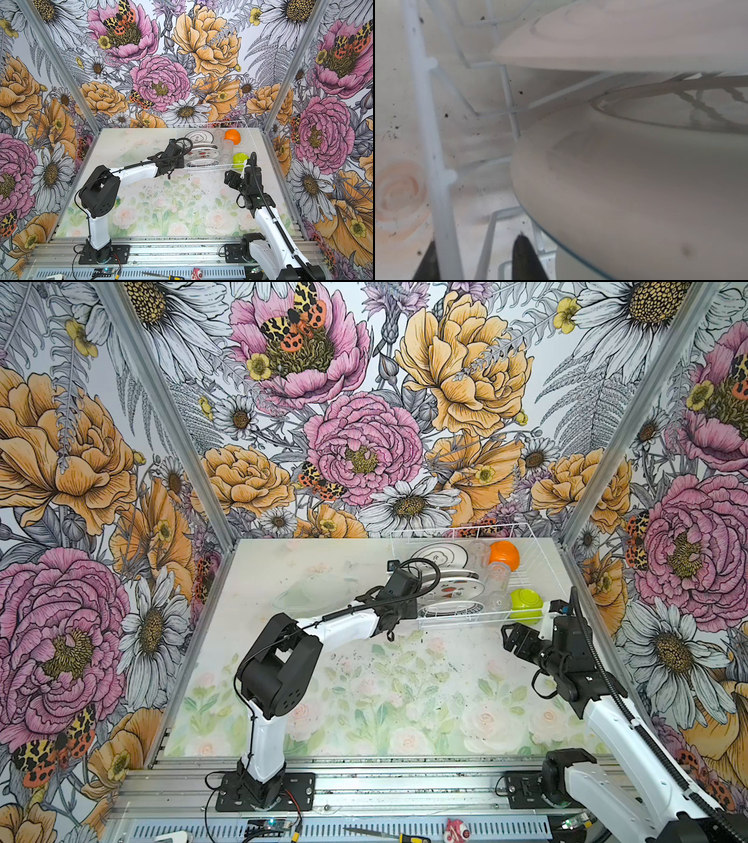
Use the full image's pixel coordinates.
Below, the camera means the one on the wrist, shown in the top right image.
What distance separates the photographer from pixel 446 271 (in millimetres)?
67

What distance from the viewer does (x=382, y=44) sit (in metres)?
0.17

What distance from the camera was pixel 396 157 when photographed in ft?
0.54

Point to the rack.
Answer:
[427, 82]

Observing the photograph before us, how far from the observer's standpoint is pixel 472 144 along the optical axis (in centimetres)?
18.5
